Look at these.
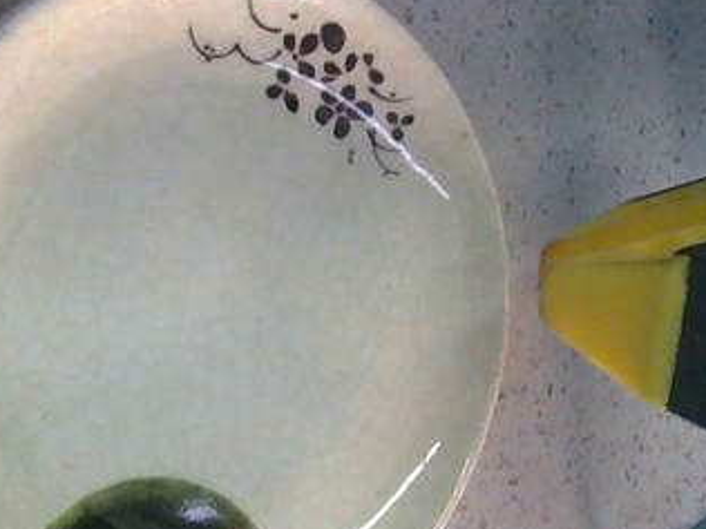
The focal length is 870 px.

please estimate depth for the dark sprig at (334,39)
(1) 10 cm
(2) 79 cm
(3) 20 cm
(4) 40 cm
3
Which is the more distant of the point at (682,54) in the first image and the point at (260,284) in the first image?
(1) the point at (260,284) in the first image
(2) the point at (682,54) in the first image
2
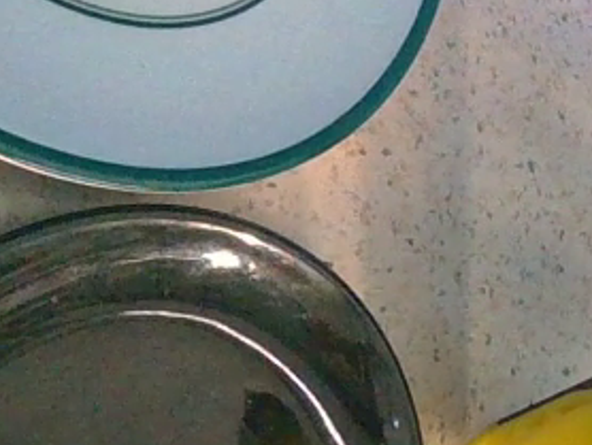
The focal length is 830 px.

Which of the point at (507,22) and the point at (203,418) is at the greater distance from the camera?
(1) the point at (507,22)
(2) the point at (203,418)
1
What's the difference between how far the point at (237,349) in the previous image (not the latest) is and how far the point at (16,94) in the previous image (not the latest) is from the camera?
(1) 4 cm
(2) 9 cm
1
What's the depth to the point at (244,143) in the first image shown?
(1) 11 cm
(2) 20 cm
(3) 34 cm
2
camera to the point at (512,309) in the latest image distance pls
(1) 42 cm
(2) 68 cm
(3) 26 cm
3
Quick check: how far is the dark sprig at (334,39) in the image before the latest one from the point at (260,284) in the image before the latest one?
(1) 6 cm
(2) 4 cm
1
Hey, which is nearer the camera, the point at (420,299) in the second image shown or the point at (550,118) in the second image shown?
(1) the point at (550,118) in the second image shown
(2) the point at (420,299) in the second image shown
2
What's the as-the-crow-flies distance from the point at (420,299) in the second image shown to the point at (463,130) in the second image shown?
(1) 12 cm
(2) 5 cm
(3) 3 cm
2
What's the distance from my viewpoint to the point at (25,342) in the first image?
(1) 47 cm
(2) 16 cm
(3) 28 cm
2
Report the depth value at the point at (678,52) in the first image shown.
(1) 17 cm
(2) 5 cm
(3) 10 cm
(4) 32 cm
4
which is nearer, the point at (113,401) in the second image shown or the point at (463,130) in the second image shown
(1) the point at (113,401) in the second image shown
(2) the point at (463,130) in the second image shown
1
